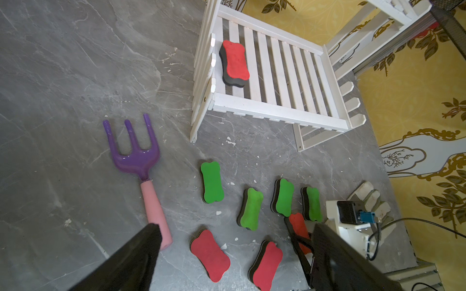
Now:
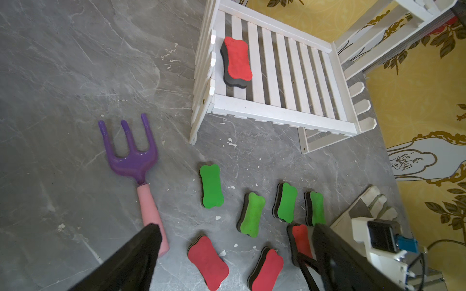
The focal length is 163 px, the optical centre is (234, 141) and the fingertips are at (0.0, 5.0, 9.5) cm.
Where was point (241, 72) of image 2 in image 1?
[239, 72]
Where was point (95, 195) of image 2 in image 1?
[100, 192]
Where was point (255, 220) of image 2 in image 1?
[255, 215]
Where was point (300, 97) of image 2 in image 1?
[295, 97]
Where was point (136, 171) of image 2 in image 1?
[139, 168]
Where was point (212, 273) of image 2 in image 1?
[214, 266]
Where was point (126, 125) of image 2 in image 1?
[129, 124]
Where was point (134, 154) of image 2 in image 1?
[137, 152]
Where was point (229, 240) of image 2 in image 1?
[229, 234]
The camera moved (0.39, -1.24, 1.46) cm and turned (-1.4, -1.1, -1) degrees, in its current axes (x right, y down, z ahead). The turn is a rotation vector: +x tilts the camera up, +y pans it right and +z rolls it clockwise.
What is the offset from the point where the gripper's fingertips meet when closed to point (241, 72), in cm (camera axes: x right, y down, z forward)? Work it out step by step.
Match in image 1: (239, 72)
Lens distortion: small
Without the rotation = (239, 72) rotated by (1.4, 1.1, 1) degrees = (243, 67)
Disparity in y = 67 - 72 = -5 px, too small to triangulate
Estimated depth ≈ 22.8 cm
Right of the camera ≈ 1.0 cm
Down from the camera ≈ -9.0 cm
From the fingertips = (right, down, depth) - fingertips = (1.0, -9.0, 22.8) - (0.0, 5.0, 9.5) = (1.0, -14.0, 13.3) cm
Between the fingers? no
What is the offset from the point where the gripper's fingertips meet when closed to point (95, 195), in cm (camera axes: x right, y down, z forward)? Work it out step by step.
Match in image 1: (100, 192)
Lens distortion: small
Without the rotation = (100, 192) rotated by (1.4, 1.1, 1) degrees = (105, 185)
Disparity in x = 105 - 95 = 10 px
Pixels from centre = 105 - 234 = -129 px
Depth = (focal length * move right - pixels from centre * move ahead) / disparity = (163 * 0.39 - (-129) * 1.46) / 10 = (63.57 - (-188.34)) / 10 = 251.91 / 10 = 25.2 cm
Right of the camera ≈ -21.7 cm
Down from the camera ≈ 8.0 cm
From the fingertips = (right, down, depth) - fingertips = (-21.7, 8.0, 25.2) - (0.0, 5.0, 9.5) = (-21.7, 3.0, 15.7) cm
Between the fingers? no
